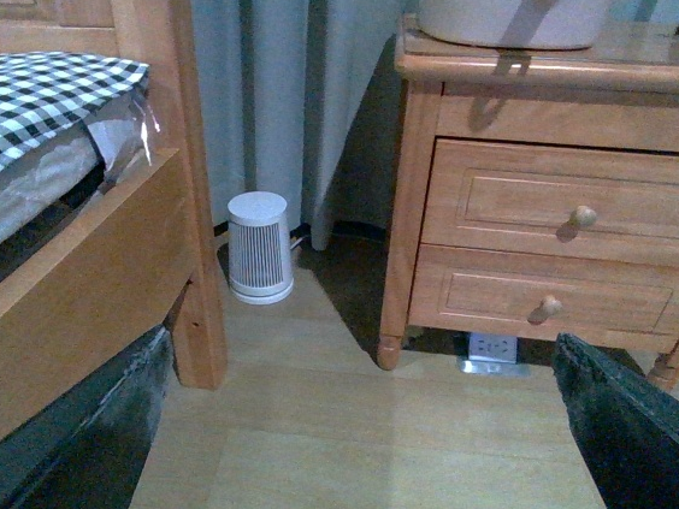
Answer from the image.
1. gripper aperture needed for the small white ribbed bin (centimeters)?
11.3 cm.
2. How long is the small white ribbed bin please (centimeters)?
21.5 cm.
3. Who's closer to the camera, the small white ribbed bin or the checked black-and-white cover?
The checked black-and-white cover.
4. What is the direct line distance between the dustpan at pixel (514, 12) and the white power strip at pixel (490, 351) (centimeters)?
51.3 cm.
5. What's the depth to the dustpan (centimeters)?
51.0 cm.
